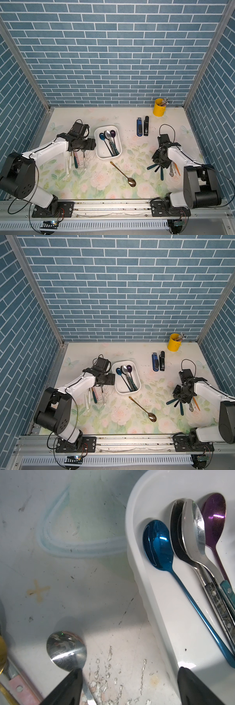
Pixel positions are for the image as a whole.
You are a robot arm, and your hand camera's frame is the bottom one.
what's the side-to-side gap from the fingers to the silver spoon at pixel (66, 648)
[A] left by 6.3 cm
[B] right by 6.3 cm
A
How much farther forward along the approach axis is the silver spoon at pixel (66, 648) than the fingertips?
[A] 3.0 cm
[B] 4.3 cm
A
